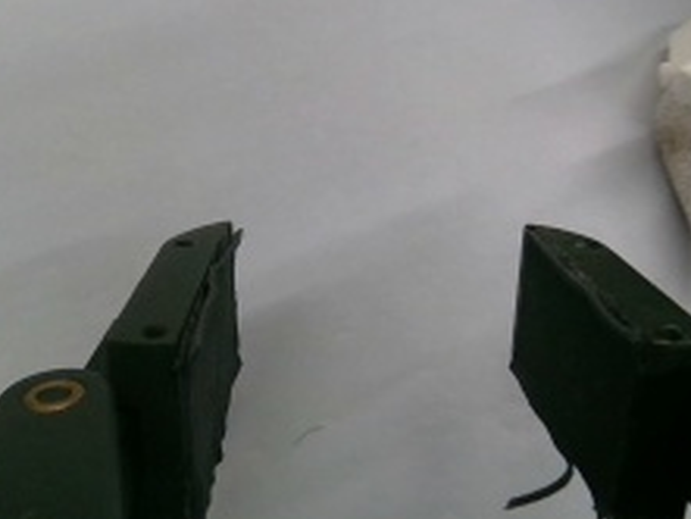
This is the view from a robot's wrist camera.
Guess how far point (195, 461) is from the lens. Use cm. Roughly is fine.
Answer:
It's 7 centimeters away.
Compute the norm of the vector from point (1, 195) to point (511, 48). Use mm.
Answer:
Around 112 millimeters.
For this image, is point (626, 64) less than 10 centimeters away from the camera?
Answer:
no
